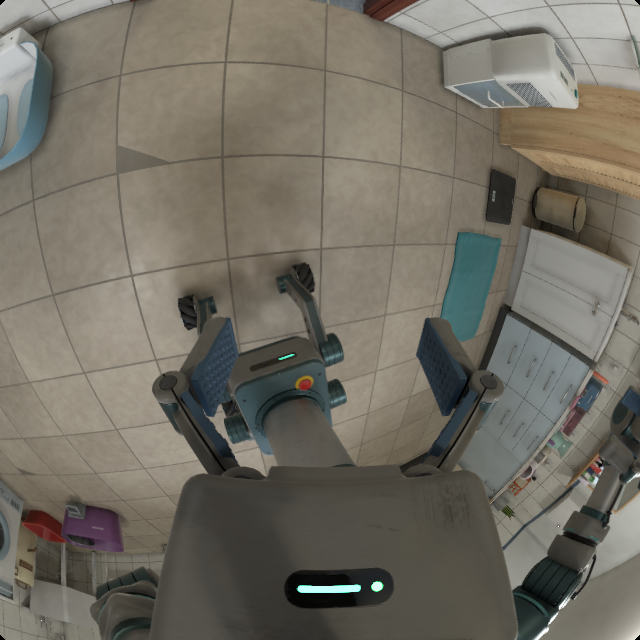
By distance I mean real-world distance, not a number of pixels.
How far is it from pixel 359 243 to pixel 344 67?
0.684m

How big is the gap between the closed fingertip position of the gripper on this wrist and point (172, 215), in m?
0.786

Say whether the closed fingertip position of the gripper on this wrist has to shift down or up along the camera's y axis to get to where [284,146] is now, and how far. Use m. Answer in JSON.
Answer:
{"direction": "up", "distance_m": 0.556}

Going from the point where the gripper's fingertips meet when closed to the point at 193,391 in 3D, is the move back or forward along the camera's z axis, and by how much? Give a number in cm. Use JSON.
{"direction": "back", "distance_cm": 3.4}

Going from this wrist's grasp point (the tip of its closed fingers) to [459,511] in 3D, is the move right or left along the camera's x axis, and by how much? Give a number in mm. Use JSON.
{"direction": "right", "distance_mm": 25}

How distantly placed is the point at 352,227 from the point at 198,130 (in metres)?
0.632

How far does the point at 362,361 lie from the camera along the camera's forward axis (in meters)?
1.301

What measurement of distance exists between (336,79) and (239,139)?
0.404 m

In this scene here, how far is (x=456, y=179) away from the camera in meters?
1.037

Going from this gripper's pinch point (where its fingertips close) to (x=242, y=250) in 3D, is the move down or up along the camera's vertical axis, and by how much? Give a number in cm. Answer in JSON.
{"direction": "up", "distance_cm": 23.5}

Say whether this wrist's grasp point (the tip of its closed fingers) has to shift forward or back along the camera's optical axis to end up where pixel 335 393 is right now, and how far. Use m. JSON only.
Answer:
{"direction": "forward", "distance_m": 0.692}

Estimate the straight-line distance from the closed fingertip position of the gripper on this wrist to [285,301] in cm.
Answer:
86.4

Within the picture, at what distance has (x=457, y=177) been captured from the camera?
103.3 centimetres

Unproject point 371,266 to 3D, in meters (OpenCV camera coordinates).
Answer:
(0.209, -0.217, 1.069)

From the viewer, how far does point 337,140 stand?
30.64 inches

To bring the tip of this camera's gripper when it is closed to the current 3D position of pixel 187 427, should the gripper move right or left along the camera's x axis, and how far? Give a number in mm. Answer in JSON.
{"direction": "left", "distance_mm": 50}

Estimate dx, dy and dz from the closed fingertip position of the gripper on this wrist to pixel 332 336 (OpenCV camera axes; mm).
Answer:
(31, 38, 620)

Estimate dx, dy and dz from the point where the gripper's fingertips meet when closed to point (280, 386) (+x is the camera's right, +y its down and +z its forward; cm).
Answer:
(-9.9, 15.1, 49.6)

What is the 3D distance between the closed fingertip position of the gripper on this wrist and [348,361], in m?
1.148

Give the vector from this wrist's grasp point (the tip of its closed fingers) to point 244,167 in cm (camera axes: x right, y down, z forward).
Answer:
(-23.5, -47.5, 57.9)
